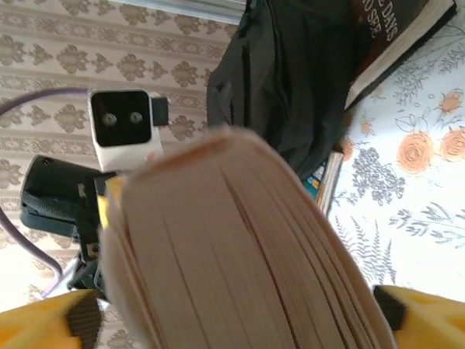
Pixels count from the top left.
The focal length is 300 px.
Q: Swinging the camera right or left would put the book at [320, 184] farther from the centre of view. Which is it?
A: left
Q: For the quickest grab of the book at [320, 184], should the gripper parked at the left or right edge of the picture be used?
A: right
